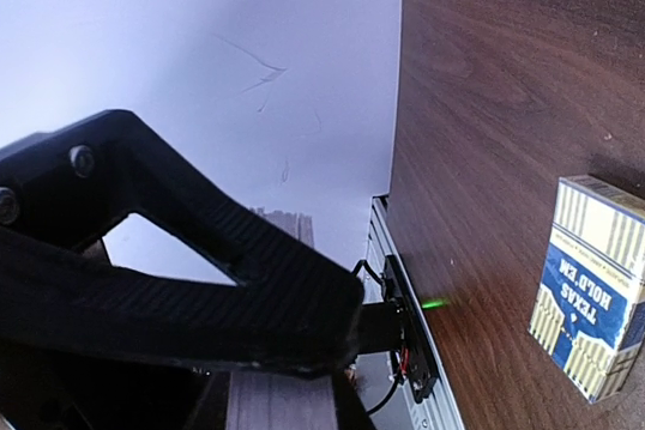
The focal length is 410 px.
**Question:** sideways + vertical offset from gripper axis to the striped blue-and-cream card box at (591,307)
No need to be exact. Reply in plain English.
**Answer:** The in-plane displacement from the gripper axis to the striped blue-and-cream card box at (591,307) amounts to 0.14 m to the right and 0.03 m down.

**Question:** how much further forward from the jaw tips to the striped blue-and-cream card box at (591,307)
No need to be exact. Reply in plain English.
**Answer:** Counting only the direction the gripper points, the striped blue-and-cream card box is ahead of the jaw tips by 0.03 m.

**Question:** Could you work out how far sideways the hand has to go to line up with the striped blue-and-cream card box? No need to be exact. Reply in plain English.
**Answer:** Relative to the jaws, the side-to-side position of the striped blue-and-cream card box is 0.14 m to the right.

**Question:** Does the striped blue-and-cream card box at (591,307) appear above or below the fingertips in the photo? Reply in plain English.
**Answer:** The striped blue-and-cream card box at (591,307) appears above the fingertips in the photo.

